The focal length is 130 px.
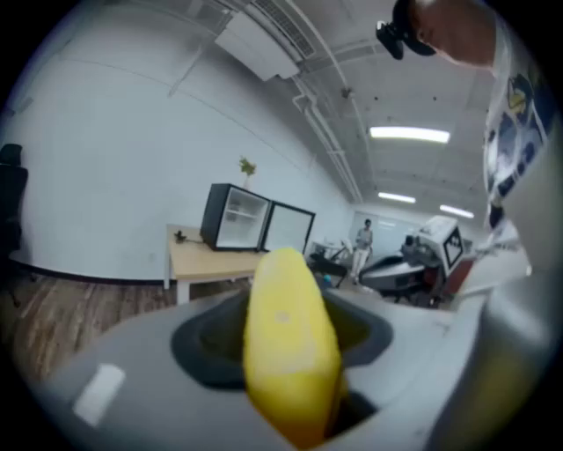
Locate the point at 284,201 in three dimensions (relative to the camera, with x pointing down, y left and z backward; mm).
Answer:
(-472, -38, -2349)

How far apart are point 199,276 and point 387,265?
0.72 m

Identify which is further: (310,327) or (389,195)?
(389,195)

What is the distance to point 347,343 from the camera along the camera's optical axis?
2.68 inches

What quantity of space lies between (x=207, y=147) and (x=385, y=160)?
4200mm

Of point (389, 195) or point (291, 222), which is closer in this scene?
point (291, 222)

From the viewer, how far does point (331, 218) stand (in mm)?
3961

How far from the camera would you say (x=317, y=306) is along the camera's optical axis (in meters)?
0.09

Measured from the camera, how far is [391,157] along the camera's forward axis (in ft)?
8.77

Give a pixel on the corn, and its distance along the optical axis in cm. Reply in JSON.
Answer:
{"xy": [288, 339], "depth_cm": 7.0}

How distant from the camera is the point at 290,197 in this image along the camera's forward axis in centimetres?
244.4

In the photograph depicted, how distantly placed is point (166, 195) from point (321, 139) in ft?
8.37

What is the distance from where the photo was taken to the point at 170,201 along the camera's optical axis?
1104mm

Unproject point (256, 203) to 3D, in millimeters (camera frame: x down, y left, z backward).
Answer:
(-227, 242, -1204)

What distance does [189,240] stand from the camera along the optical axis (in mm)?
904

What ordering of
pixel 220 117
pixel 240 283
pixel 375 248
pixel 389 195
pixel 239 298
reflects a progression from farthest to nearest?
1. pixel 375 248
2. pixel 389 195
3. pixel 240 283
4. pixel 220 117
5. pixel 239 298

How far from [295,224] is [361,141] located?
3129 mm

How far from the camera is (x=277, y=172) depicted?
207.0 cm
